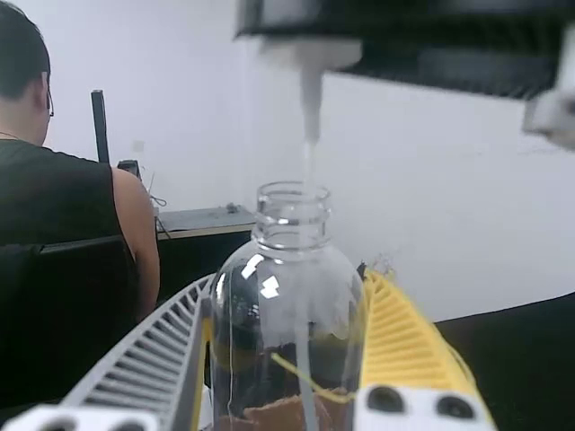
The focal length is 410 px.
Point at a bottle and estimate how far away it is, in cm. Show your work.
Position in the image: (288, 305)
Edges: (212, 306), (364, 306)
Apparent size = 364 - 212 = 152 px
Real size ≈ 4.2 cm
Distance from the camera = focal length × real size / apparent size = 410 × 4.2 / 152 = 11.3 cm
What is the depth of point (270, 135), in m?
1.636
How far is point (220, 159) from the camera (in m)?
1.795
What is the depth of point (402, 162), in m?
1.048
